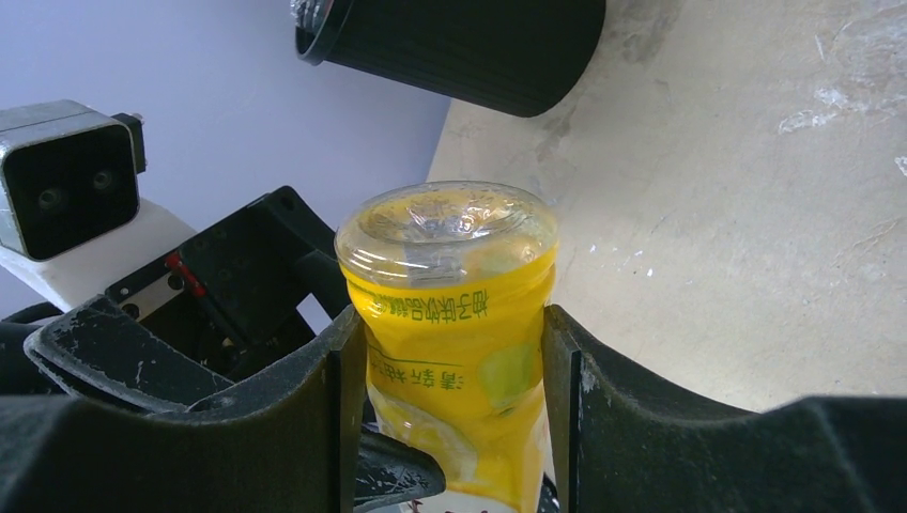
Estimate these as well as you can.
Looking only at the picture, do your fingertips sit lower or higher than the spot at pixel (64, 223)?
Lower.
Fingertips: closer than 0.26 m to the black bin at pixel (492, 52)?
Nope.
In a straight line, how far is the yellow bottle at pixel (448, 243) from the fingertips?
1.5 in.
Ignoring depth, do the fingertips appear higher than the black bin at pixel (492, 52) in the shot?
Nope.
